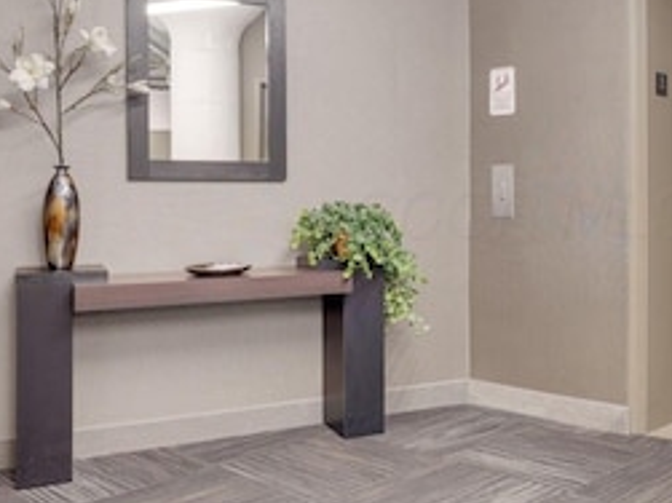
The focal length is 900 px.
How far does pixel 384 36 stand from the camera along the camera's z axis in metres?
4.40

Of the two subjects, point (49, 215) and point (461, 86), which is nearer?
point (49, 215)

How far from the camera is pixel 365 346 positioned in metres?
4.06

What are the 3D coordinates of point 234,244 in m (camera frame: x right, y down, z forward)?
(-0.42, -0.03, 4.16)

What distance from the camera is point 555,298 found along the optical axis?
13.6ft

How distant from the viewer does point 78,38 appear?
389cm

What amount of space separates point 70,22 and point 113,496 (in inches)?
72.5

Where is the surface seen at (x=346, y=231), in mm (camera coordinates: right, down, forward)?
(63, -91, 4022)

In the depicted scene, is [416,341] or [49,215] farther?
[416,341]

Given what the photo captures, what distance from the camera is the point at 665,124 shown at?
3.86 m

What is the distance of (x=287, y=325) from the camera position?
4.27 meters

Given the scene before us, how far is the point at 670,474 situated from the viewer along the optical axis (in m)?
3.28

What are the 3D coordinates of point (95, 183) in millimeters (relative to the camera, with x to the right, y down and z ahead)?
(-940, -283, 3927)

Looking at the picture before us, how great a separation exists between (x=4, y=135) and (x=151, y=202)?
593 millimetres

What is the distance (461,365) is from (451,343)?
136mm

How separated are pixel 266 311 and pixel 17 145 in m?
1.21

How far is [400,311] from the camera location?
412 cm

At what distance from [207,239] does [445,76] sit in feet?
4.72

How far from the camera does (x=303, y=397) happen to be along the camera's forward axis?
4.31 meters

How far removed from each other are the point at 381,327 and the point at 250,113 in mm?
1110

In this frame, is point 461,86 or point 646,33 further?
point 461,86
